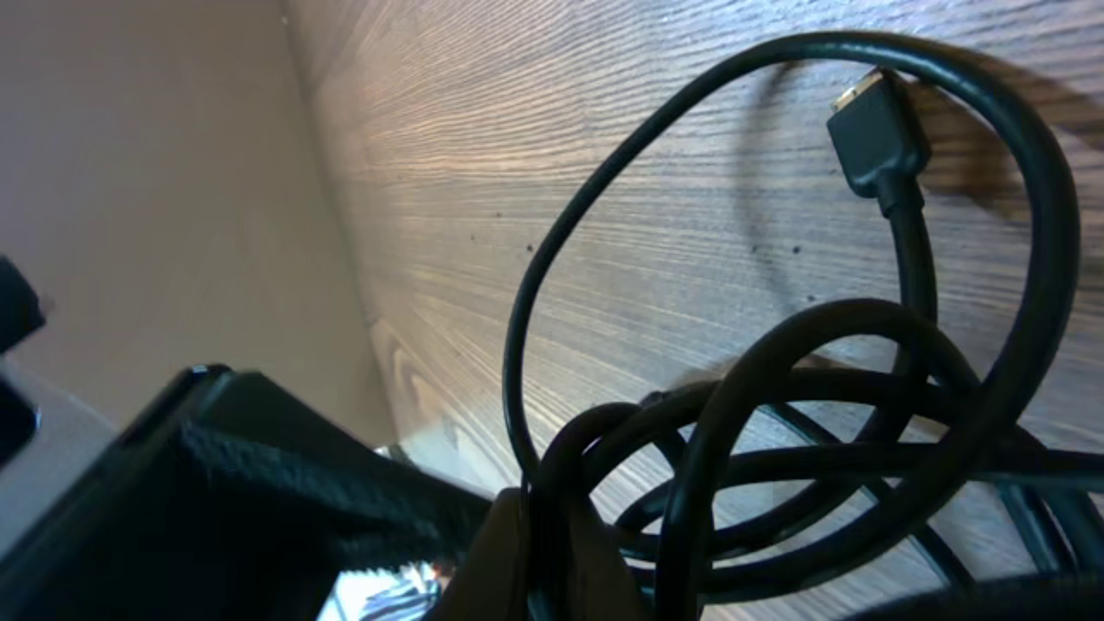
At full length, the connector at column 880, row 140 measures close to three centimetres.
